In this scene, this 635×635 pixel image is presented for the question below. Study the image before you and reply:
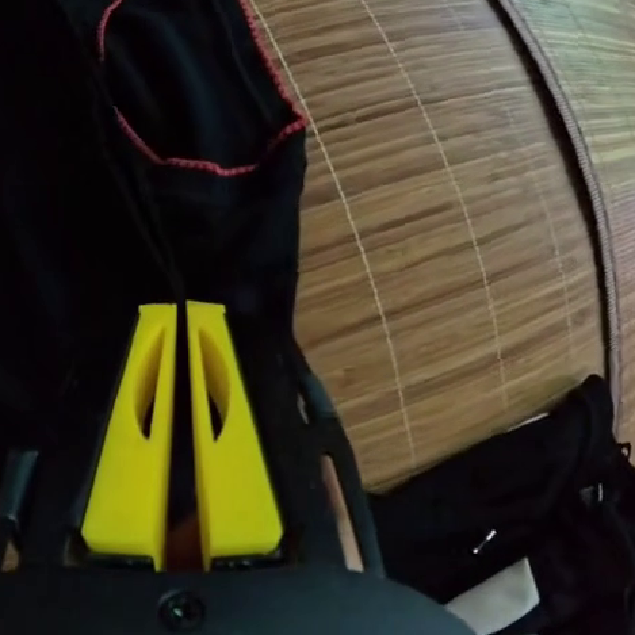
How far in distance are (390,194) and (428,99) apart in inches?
2.39

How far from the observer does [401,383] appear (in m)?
0.192

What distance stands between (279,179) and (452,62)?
0.129 metres

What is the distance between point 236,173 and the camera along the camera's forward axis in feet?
0.548

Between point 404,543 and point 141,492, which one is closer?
point 141,492

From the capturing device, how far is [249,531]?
0.196 ft

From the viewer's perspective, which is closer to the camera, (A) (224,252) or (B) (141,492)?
(B) (141,492)

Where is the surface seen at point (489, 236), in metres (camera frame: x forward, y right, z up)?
(0.195, 0.093, 0.042)

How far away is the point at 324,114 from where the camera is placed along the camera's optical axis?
0.581 feet

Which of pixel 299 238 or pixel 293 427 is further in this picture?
pixel 299 238

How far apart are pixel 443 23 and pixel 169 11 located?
0.157m

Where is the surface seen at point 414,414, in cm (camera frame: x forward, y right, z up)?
(19.5, 5.2, -4.9)

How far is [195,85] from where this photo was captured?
0.157 m

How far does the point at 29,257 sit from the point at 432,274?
0.674 ft

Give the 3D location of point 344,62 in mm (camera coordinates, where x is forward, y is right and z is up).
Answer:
(178, 23, 132)

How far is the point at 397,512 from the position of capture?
181 mm

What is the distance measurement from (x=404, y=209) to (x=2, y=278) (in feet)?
0.693

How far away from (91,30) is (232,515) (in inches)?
9.11

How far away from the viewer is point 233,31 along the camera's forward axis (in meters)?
0.165

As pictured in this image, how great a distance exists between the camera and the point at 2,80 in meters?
0.137

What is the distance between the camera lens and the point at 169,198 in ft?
0.529
